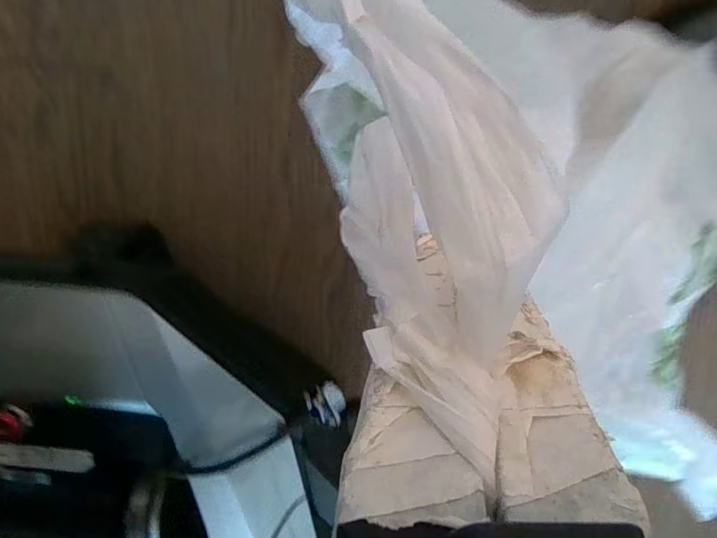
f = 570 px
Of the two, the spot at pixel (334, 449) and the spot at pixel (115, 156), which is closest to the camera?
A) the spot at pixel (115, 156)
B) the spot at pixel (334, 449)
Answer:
B
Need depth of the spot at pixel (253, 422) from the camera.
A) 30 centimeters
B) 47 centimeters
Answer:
B
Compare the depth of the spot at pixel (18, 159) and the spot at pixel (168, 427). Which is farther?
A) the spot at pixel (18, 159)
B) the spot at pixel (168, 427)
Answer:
A
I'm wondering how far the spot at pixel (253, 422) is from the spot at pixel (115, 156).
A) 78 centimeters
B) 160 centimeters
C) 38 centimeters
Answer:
C
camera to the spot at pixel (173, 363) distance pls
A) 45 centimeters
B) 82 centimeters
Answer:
A
